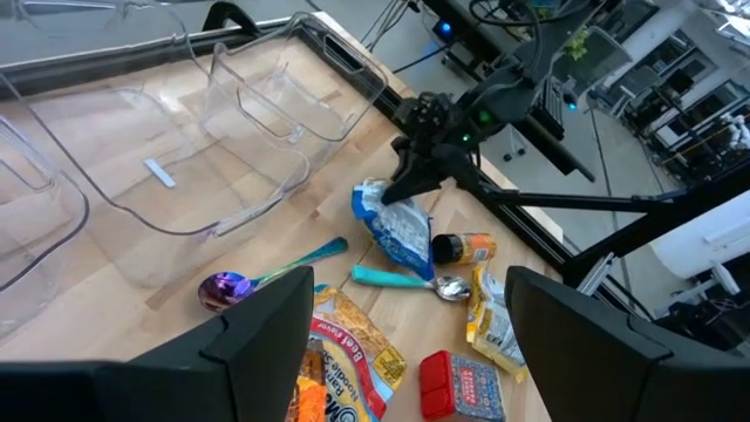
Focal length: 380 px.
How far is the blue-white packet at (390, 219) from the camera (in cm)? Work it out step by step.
Real span ~ 14.0 cm
Edge pixels: (355, 187), (431, 257)
Span in pixels = sqrt((431 - 355)**2 + (257 - 187)**2) = 103 px
Depth = focal length * real span / span in pixels = 380 * 14.0 / 103 = 51.7 cm
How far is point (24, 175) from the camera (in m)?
0.322
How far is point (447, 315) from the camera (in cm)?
51.3
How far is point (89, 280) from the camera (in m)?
0.304
